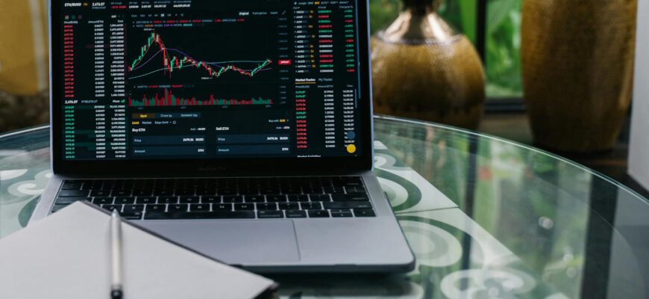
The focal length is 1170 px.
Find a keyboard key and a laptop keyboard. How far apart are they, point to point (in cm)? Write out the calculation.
Keyboard key: at (201, 215), depth ≈ 98.3 cm
Laptop keyboard: at (224, 196), depth ≈ 102.0 cm
Offset in the image plane ≈ 2.1 cm
Depth offset = 102.0 − 98.3 = 3.7 cm
Straight-line distance = √(offset in the image plane² + depth offset²) = √(2.1² + 3.7²) = 4.3 cm
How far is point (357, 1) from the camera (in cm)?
107.8
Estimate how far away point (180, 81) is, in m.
1.076
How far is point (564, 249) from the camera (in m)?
0.961
